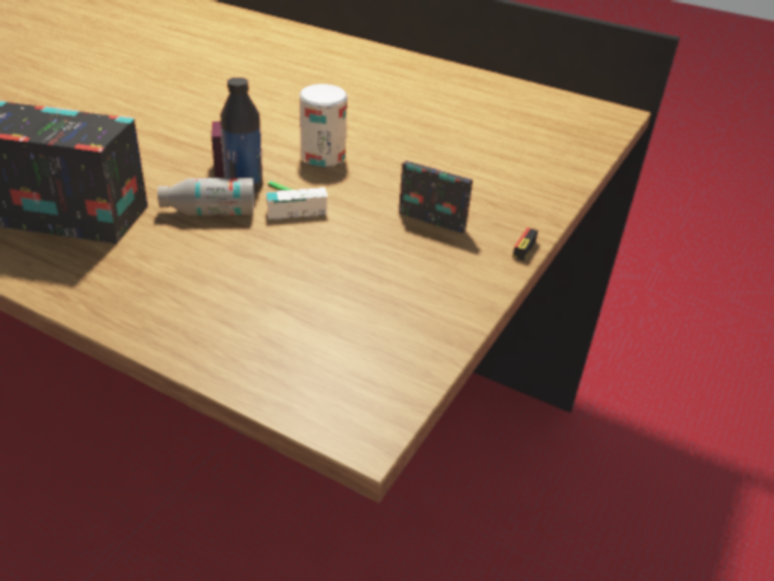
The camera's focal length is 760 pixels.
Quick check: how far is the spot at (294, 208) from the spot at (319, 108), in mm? 173
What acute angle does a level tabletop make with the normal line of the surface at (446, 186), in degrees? 0
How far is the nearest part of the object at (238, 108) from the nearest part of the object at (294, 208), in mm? 55
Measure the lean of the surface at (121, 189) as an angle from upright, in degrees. 0
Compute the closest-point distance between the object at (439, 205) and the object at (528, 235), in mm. 79
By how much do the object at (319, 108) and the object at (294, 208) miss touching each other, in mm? 115
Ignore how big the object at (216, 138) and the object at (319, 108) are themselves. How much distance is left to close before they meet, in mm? 116
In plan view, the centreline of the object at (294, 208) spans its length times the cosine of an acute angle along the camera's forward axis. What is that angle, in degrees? 74
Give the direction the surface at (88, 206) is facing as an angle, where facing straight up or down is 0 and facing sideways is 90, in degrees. 90
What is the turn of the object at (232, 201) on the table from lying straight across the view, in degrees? 6
